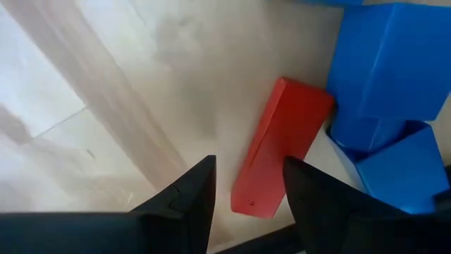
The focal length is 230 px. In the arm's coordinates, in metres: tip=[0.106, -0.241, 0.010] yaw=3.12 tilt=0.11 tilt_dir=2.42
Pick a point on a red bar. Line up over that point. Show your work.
Red bar: at (280, 144)
Spot straight below the gripper: (244, 157)
Gap right in the picture ≈ 0.017 m
Gap up in the picture ≈ 0.010 m
Picture right, in the arm's axes = (cos(yaw), sin(yaw)) = (cos(3.12), sin(3.12)) = (-1.000, 0.022)
Picture up, in the arm's axes = (-sin(yaw), cos(yaw)) = (-0.022, -1.000)
Move = gap right × picture right + gap up × picture up = 0.017 × (-1.000, 0.022) + 0.010 × (-0.022, -1.000) = (-0.017, -0.010) m
Goal = tip + move = (0.106, -0.241) + (-0.017, -0.010) = (0.089, -0.251) m
Length of the move = √((-0.017)² + (-0.010)²) = 0.01972 m
Lined up to begin with (within 0.02 m)? 0.01972 < 0.02, so yes
